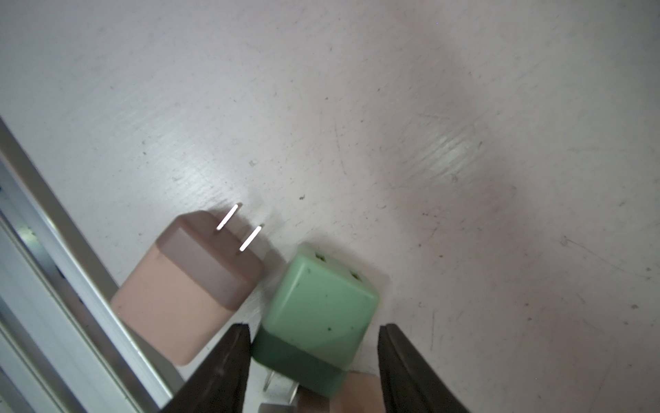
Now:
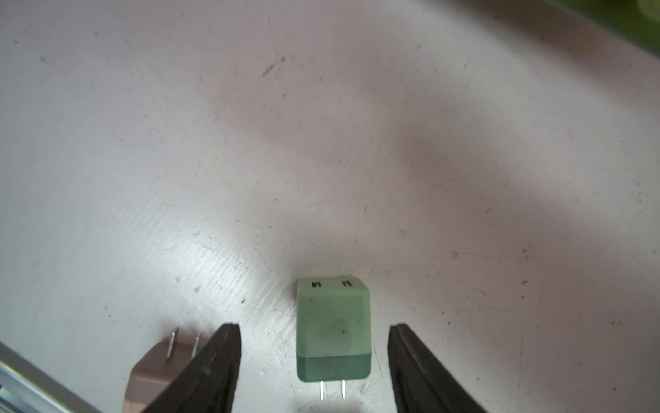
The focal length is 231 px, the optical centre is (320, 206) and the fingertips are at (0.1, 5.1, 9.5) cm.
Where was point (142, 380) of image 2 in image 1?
[184, 236]
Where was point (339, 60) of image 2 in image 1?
out of view
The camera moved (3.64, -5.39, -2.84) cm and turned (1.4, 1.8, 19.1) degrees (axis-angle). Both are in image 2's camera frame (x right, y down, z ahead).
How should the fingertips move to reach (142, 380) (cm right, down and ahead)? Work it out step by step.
In image 1: (184, 236)
Lens distortion: small, but non-square pixels can throw off triangulation
Depth by eye ≈ 11.6 cm
Right of the camera ≈ -8.9 cm
Down from the camera ≈ 8.2 cm
Offset = (right, down, depth) - fingertips = (-8.9, 8.2, 11.6) - (0.1, 5.1, 9.5) = (-9.0, 3.1, 2.1) cm
Is that point where the fingertips would close? no
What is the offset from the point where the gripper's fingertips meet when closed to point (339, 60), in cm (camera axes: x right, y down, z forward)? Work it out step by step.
In image 1: out of view, so can't triangulate
Depth by eye ≈ 14.6 cm
Right of the camera ≈ 1.2 cm
Down from the camera ≈ -8.6 cm
Offset = (right, down, depth) - fingertips = (1.2, -8.6, 14.6) - (0.1, 5.1, 9.5) = (1.1, -13.7, 5.1) cm
Is that point where the fingertips would close? no
